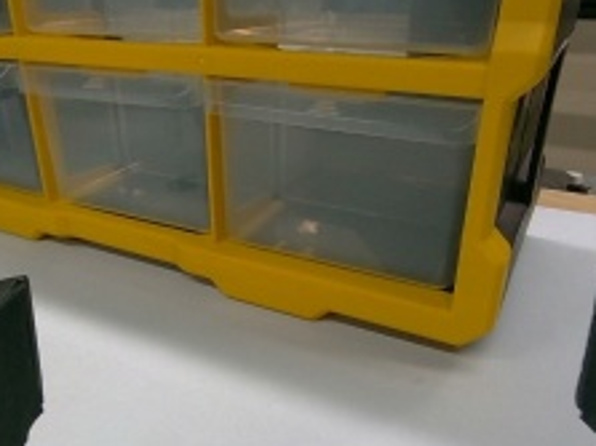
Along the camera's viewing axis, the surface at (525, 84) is 20 cm out.
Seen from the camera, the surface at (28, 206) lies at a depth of 34 cm.
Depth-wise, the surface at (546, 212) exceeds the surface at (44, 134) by 8 cm.
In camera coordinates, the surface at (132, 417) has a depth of 21 cm.
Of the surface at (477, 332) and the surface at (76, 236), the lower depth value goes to the surface at (477, 332).
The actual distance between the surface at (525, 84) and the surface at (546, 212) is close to 22 cm.
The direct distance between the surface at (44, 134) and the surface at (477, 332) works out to 25 cm.
